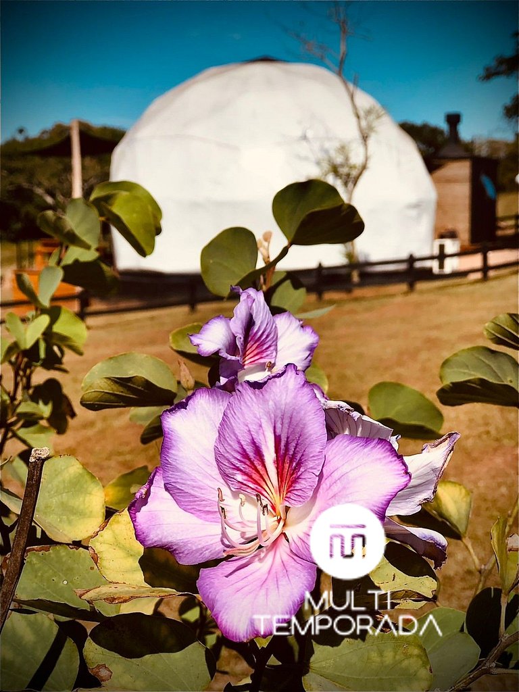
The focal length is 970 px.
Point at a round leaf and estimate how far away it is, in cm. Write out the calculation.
Pixel: (59, 576)
Opposite edges: (22, 572), (106, 583)
Span in the image = √((106 − 22)² + (583 − 572)²) = 85 px
Real span ≈ 3.6 cm
Distance from the camera = focal length × real span ÷ span in the image = 970 × 3.6 ÷ 85 = 41.1 cm
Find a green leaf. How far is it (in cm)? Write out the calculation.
Pixel: (124, 592)
Opposite edges: (78, 594), (185, 594)
Span in the image = 185 − 78 = 107 px
Real span ≈ 4.0 cm
Distance from the camera = focal length × real span ÷ span in the image = 970 × 4.0 ÷ 107 = 36.3 cm
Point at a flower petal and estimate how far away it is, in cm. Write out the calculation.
Pixel: (272, 438)
Opposite edges: (272, 507), (288, 365)
Span in the image = √((288 − 272)² + (507 − 365)²) = 143 px
Real span ≈ 5.3 cm
Distance from the camera = focal length × real span ÷ span in the image = 970 × 5.3 ÷ 143 = 36.0 cm
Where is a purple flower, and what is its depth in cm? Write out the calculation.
Pixel: (256, 493)
Opposite edges: (198, 586), (322, 410)
Span in the image = √((322 − 198)² + (586 − 410)²) = 215 px
Real span ≈ 8.0 cm
Distance from the camera = focal length × real span ÷ span in the image = 970 × 8.0 ÷ 215 = 36.1 cm
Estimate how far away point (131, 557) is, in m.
0.404
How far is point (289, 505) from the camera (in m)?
0.365
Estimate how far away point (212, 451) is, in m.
0.371
